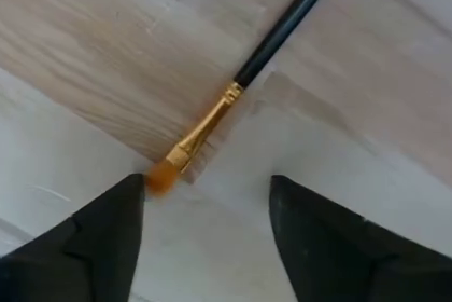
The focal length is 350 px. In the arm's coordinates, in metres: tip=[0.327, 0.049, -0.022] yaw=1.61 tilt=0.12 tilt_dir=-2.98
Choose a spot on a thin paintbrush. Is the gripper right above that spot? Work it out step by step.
Thin paintbrush: pixel (262, 46)
Going straight down, the gripper lands at: (208, 189)
Offset right in the picture ≈ 0.013 m
Offset up in the picture ≈ 0.043 m
Picture right, in the arm's axes = (cos(yaw), sin(yaw)) = (cos(1.61), sin(1.61)) = (-0.039, 0.999)
Picture up, in the arm's axes = (-sin(yaw), cos(yaw)) = (-0.999, -0.039)
Move = offset right * picture right + offset up * picture up = 0.013 * (-0.039, 0.999) + 0.043 * (-0.999, -0.039) = (-0.043, 0.011) m
Target = tip + move = (0.327, 0.049) + (-0.043, 0.011) = (0.284, 0.060) m
Distance to move = sqrt((-0.043)^2 + 0.011^2) = 0.044 m
Lined up (within 0.02 m)? 0.044 >= 0.02, so no
